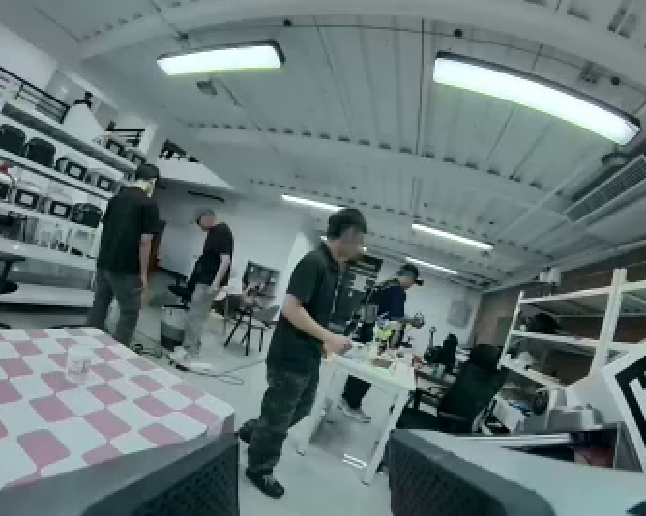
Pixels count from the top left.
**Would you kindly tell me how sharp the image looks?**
Rather soft and low in detail.

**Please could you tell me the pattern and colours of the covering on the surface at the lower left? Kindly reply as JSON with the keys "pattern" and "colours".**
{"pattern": "checkered", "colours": ["pink", "white"]}

**Say the depth of the container at (78, 360).**
0.49 m

**what is distance of the point at (469, 105) to the camera**
2.12 m

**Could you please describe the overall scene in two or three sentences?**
Several people in dark tops are standing in a workshop-like room, one of them beside a white table with assorted items on it. There are shelves holding dark containers on the left, and white shelving and a black office chair on the right. Two dark gripper-like parts are visible at the bottom edge.

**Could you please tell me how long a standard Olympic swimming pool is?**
A standard Olympic swimming pool is 50 metres long.

